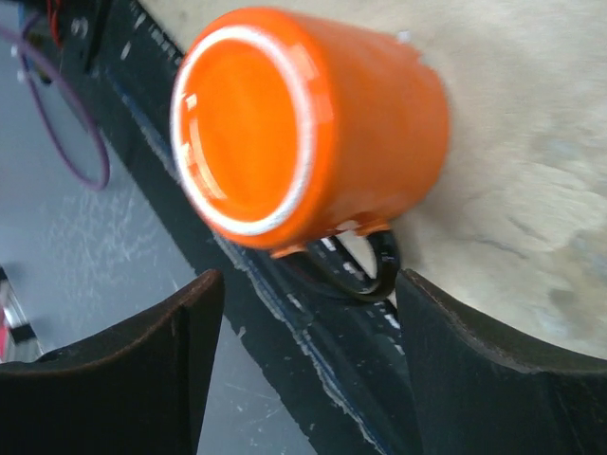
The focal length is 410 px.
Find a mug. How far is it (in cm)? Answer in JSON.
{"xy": [310, 113], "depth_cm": 11.8}
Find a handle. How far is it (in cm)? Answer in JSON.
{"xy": [380, 286], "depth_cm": 19.1}
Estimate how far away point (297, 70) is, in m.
0.117
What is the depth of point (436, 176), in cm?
18.2
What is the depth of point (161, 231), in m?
0.325
